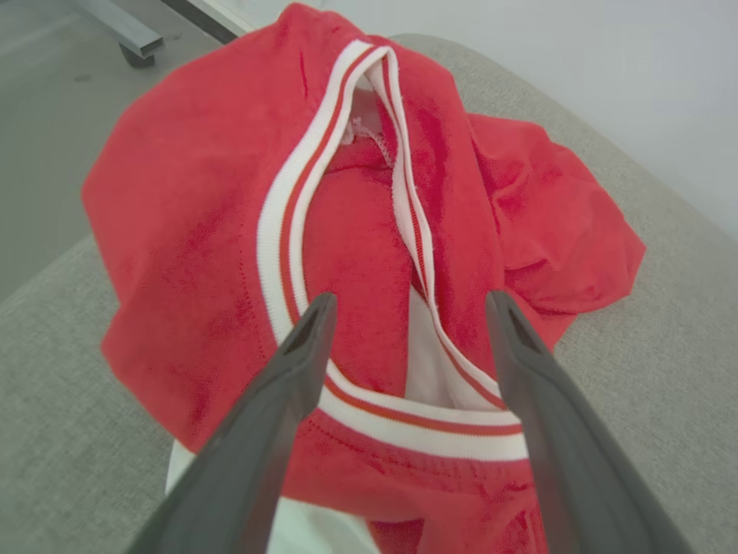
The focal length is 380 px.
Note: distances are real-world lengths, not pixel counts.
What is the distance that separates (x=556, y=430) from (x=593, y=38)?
1.415ft

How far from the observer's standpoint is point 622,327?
0.199 metres

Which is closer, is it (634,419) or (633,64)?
(634,419)

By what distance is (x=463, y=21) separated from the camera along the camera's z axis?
40.1 cm

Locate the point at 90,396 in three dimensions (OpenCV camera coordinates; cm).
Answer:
(-10.8, 4.7, 14.9)

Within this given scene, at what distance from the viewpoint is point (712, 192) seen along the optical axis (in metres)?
0.374

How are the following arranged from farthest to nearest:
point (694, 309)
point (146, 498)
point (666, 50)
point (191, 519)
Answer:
point (666, 50) > point (694, 309) > point (146, 498) > point (191, 519)

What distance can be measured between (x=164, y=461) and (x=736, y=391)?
0.303 metres

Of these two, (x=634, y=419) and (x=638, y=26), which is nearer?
(x=634, y=419)

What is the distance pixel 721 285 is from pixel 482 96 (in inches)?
9.13

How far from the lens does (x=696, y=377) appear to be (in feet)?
0.629

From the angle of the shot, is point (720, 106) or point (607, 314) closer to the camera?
point (607, 314)

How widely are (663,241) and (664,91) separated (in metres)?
0.204

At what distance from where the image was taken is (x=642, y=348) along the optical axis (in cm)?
19.4

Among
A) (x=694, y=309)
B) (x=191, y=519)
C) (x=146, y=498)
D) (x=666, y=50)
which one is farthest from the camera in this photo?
(x=666, y=50)

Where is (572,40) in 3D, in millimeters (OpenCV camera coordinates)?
(206, -241, 358)

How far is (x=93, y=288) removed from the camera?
0.562ft

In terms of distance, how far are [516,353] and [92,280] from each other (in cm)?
18.2

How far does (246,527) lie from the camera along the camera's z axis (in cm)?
5.8

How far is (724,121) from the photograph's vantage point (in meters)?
0.329

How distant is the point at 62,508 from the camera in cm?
13.2

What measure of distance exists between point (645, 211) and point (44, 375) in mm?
368

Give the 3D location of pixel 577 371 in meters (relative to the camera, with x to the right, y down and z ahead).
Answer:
(0.109, 0.049, 0.180)
